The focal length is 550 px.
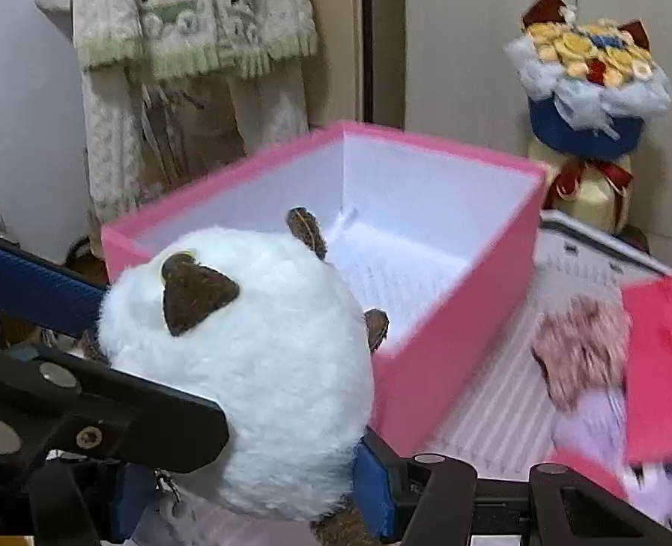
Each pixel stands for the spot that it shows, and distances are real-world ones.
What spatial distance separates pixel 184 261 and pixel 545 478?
0.302 ft

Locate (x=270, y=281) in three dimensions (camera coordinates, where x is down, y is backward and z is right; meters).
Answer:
(0.002, -0.128, -0.015)

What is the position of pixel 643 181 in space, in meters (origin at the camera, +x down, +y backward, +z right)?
(-0.185, -0.974, 0.611)

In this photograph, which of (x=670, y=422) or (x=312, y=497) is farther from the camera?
(x=670, y=422)

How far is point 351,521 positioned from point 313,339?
5.2cm

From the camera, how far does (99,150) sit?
1071mm

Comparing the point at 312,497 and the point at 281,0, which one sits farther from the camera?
the point at 281,0

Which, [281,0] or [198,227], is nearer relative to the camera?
[198,227]

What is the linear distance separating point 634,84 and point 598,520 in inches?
31.96

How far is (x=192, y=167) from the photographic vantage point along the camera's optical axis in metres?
1.69

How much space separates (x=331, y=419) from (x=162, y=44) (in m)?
1.06

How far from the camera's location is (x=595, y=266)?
546 mm

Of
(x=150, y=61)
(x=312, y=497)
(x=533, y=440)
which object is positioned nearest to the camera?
(x=312, y=497)

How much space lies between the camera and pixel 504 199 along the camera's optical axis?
1.517ft

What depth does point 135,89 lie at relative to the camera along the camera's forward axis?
42.86 inches

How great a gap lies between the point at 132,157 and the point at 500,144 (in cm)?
76.5

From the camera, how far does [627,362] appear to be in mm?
337

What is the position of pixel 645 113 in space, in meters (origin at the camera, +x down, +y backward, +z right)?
(-0.240, -0.720, 0.469)

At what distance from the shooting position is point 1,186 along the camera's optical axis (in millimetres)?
1402

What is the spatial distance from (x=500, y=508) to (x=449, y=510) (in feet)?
0.04

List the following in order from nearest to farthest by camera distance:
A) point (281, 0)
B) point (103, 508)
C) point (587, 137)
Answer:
point (103, 508), point (587, 137), point (281, 0)

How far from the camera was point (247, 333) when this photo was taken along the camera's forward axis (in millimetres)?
122

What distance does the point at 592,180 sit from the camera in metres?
0.84
